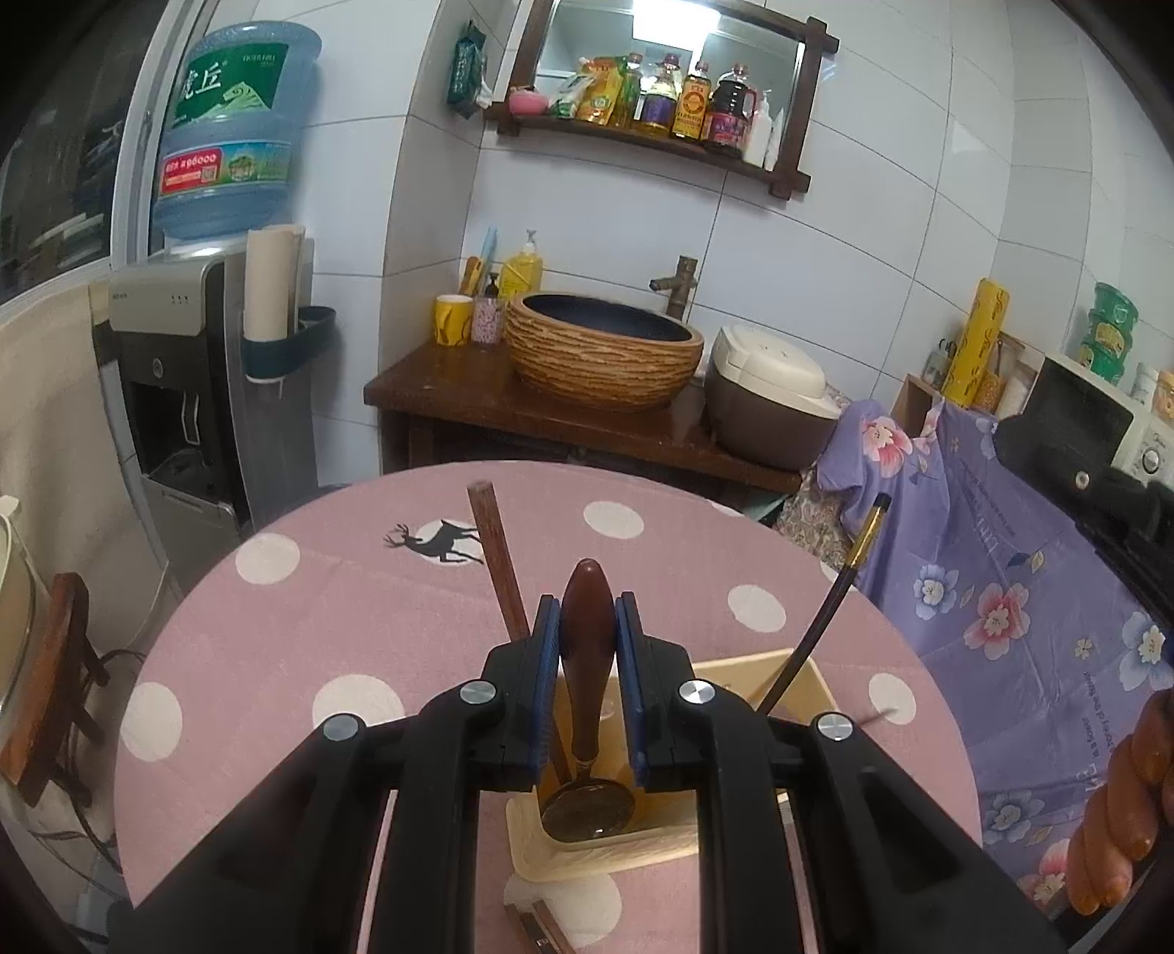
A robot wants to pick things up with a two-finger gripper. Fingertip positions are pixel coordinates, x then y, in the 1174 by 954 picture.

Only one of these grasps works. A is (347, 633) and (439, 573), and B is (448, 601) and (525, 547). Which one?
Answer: B

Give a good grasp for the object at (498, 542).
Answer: [[456, 596], [519, 553]]

